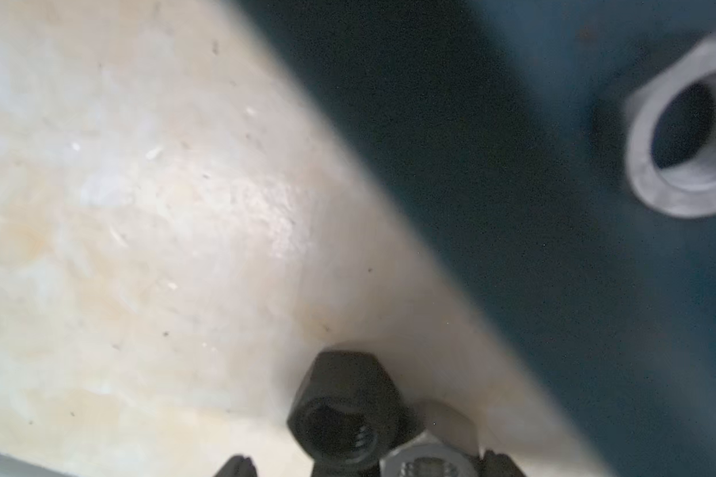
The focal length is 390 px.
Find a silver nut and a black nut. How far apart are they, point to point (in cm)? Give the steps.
Silver nut: pixel (429, 470), depth ~ 10.0 cm
Black nut: pixel (344, 415), depth ~ 9.6 cm
Gap across the image ~ 2.6 cm
Depth gap = 10.0 - 9.6 = 0.4 cm
Straight-line distance = sqrt(gap across the image**2 + depth gap**2) = sqrt(2.6**2 + 0.4**2) = 2.6 cm
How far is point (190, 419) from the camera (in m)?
0.114
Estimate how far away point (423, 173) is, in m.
0.079
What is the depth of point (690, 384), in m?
0.091
